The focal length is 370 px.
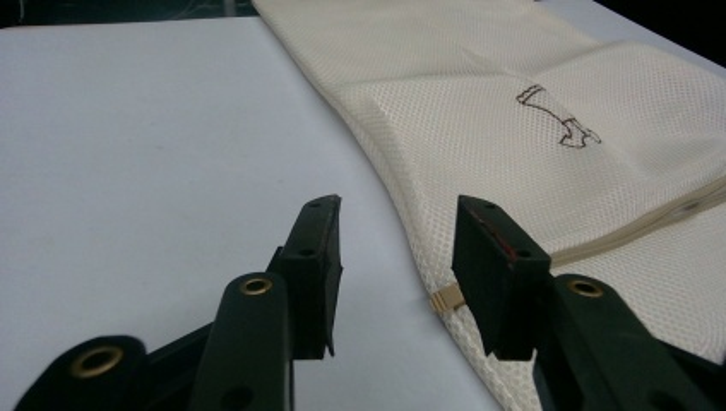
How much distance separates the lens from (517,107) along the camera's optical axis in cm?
32.1

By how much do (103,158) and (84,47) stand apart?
137 millimetres

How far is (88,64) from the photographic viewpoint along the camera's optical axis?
0.924 feet

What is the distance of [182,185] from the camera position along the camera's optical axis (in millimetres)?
220

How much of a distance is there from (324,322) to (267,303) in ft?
0.058

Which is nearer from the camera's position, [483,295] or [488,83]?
[483,295]

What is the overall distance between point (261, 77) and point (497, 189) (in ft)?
0.669

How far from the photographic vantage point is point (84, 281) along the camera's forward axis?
17.7 cm

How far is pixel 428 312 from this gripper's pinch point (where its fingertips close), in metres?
0.095

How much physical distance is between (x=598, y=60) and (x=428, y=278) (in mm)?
348

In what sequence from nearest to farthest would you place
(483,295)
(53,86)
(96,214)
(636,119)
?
(483,295), (96,214), (53,86), (636,119)

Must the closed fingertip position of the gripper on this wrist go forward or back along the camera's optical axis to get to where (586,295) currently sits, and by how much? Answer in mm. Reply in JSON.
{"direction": "back", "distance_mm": 47}

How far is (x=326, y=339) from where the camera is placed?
8.0 cm

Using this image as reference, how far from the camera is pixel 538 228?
238 millimetres

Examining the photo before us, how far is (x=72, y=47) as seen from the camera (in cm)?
29.3

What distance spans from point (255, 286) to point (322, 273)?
0.044 feet

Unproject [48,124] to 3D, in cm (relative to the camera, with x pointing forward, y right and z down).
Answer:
(23.8, -20.3, -5.3)

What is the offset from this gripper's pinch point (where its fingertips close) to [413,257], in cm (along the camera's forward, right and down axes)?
(9.9, 1.9, 2.2)

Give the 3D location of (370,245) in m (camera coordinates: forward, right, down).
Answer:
(0.213, 0.004, 0.023)

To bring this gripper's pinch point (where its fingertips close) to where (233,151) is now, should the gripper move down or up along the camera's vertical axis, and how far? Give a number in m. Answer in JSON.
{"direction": "up", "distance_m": 0.043}

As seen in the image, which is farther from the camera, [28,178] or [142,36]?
[142,36]

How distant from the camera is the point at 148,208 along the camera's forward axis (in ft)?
0.682

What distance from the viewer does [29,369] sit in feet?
0.499

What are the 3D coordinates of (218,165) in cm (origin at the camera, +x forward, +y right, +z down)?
(23.4, -9.2, -2.6)

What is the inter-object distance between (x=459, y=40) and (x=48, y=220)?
0.392 m

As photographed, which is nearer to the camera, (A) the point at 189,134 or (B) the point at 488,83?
(A) the point at 189,134

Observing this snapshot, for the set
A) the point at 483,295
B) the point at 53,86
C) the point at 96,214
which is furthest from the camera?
the point at 53,86
